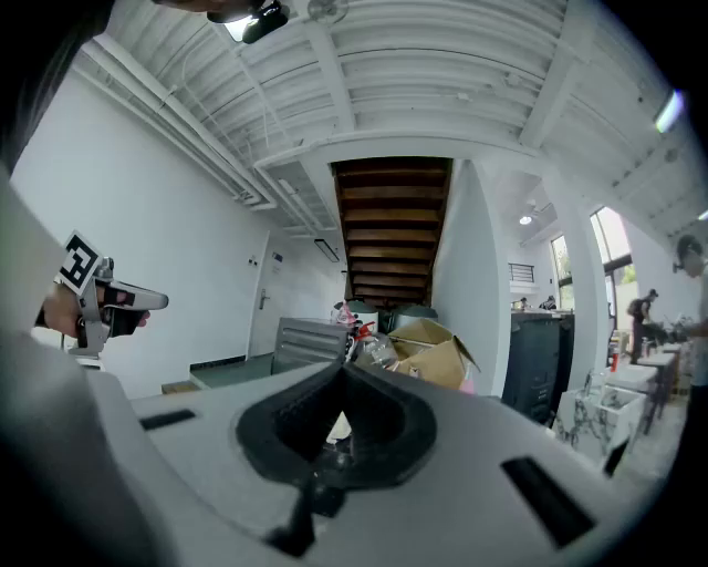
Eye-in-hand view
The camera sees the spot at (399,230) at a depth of 2.05m.
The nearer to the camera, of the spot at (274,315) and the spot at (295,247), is the spot at (274,315).
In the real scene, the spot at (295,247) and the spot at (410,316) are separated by 2.57m, point to point.
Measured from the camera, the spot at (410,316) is 1.69m away.
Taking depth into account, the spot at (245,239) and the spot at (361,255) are 1.65m apart.
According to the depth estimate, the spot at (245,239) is 2.09m from the camera.
